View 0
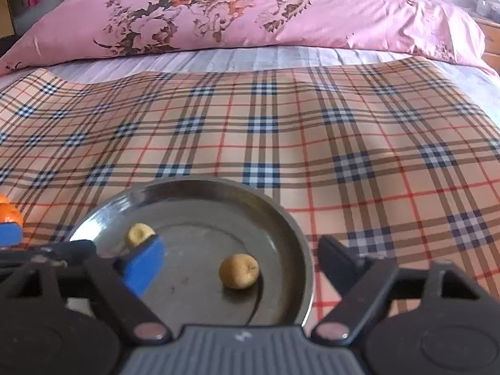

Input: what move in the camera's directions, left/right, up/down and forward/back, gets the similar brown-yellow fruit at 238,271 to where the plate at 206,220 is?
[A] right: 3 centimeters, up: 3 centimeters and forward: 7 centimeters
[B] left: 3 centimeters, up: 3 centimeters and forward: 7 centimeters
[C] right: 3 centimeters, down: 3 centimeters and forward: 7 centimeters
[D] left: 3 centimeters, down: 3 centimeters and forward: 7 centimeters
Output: [B]
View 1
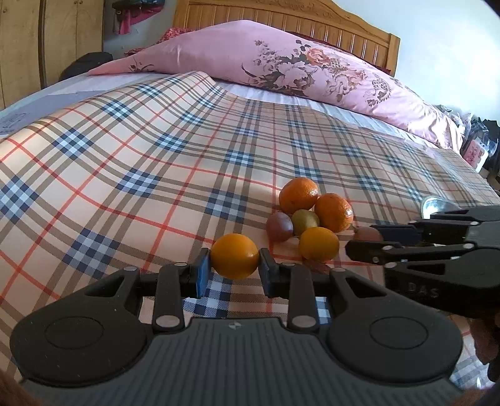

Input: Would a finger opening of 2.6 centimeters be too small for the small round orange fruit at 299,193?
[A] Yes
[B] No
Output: [A]
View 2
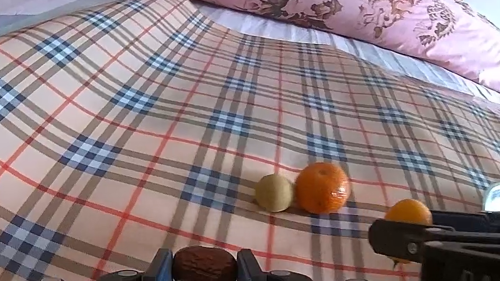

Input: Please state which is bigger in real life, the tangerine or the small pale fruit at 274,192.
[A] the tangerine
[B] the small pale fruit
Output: [A]
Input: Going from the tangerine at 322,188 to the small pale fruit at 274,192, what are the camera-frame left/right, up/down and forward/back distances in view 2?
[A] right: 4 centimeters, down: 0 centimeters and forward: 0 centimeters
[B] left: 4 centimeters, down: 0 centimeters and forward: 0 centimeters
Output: [B]
